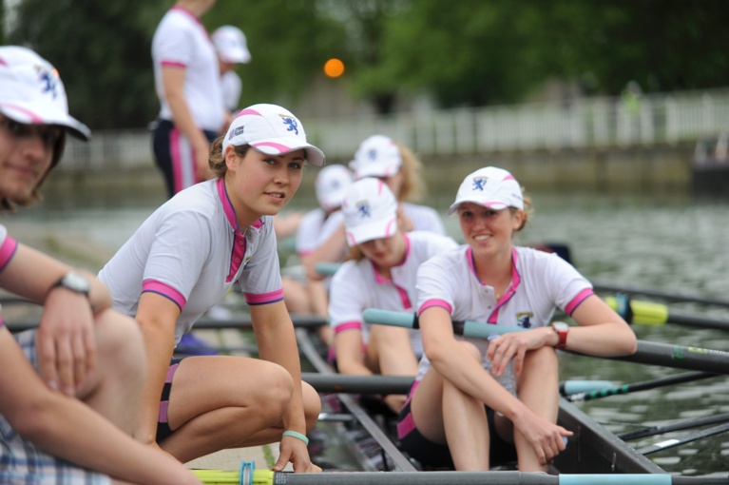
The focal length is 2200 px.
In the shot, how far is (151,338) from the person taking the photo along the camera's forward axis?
6.29 m

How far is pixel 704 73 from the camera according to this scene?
56.5 meters

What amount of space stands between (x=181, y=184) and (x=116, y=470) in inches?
345

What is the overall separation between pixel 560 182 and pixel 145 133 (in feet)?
90.0

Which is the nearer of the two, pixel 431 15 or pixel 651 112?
pixel 651 112

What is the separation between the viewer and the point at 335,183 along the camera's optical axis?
1634 centimetres

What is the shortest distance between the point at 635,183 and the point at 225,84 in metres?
33.7

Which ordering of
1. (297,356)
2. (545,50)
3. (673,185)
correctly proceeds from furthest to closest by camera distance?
(545,50) → (673,185) → (297,356)

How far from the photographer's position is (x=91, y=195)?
7200 cm

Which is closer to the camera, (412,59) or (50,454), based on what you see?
(50,454)

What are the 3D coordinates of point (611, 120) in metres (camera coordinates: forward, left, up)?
(53.62, -6.02, 2.98)

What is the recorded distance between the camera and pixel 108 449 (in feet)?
15.9

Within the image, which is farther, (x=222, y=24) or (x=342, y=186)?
(x=222, y=24)

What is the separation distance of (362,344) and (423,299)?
2.50 metres

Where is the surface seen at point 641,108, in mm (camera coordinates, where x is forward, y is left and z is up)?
(51719, -6499, 3138)

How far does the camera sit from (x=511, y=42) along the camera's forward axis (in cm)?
6381

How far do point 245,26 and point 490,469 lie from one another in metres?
67.4

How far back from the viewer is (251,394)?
671 centimetres

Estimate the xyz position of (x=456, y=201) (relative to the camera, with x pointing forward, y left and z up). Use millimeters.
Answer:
(8281, -347, 156)

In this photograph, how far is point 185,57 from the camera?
13477mm

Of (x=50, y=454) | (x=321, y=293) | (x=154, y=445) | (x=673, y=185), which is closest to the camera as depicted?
(x=50, y=454)

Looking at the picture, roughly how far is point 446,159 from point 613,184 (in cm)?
847

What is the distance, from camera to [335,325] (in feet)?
35.3
